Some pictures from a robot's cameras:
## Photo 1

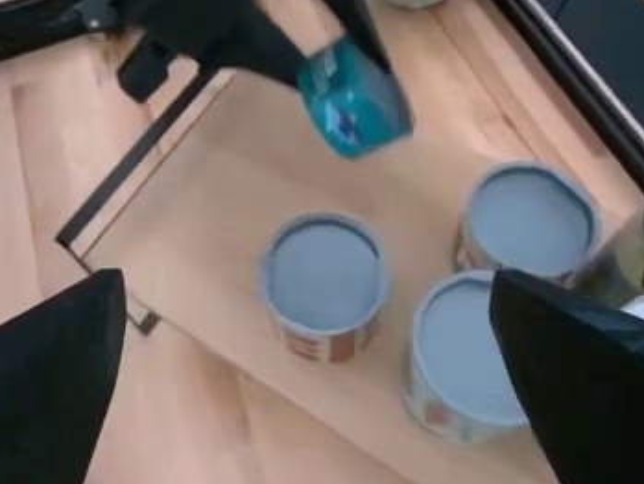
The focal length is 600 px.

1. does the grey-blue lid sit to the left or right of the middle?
right
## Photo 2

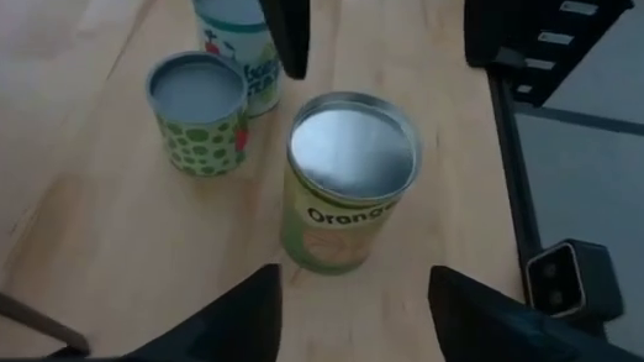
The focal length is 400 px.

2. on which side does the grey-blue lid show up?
left
